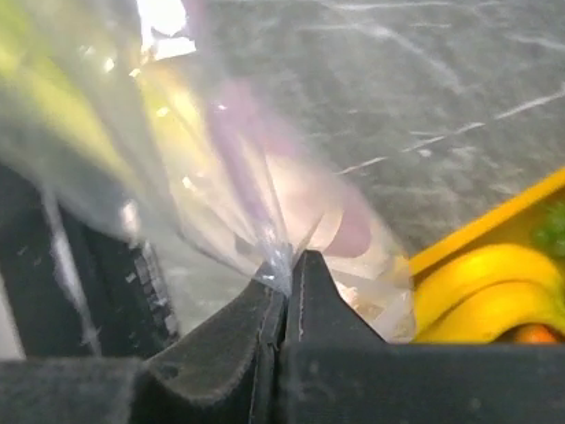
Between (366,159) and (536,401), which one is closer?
(536,401)

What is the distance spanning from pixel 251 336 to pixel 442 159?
0.473 meters

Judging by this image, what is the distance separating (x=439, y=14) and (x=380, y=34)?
0.208 ft

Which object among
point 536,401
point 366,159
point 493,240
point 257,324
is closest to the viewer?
point 536,401

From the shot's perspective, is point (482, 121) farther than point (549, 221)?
Yes

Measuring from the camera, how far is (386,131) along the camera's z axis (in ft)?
1.752

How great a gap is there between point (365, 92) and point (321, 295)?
455 millimetres

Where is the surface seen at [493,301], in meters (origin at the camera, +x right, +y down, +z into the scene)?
(0.162, 0.068, 0.449)

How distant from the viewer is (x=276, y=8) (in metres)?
0.546

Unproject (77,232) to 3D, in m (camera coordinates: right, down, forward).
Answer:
(-0.168, 0.016, 0.502)

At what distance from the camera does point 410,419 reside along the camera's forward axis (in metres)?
0.032

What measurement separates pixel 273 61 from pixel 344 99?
0.242ft

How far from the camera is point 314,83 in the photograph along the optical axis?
537 millimetres

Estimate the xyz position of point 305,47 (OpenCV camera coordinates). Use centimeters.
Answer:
(2.1, -15.2, 54.2)

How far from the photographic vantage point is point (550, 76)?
1.811 ft

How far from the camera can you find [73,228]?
502mm

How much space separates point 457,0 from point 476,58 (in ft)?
0.200

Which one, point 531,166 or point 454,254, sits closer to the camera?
point 454,254

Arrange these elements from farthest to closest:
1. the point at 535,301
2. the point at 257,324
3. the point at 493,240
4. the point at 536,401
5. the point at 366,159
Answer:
the point at 366,159 → the point at 493,240 → the point at 535,301 → the point at 257,324 → the point at 536,401

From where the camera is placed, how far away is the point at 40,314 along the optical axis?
0.489 meters

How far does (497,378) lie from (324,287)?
7.9cm

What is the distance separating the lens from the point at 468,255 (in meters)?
0.464

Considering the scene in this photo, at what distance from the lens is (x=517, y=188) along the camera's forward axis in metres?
0.533
